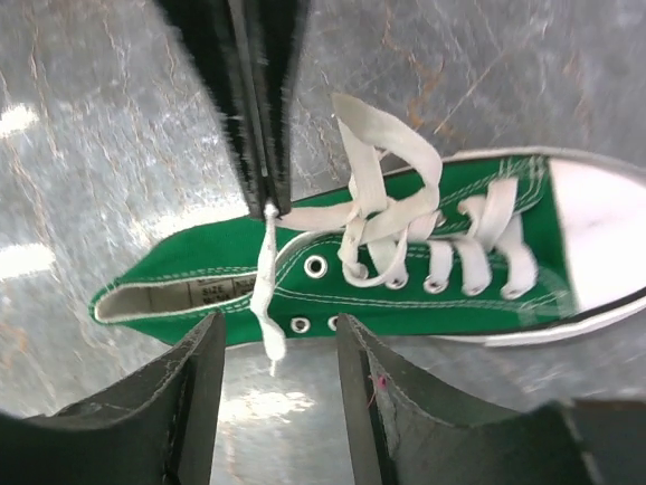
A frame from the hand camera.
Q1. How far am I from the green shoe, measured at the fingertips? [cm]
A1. Around 10.7 cm.

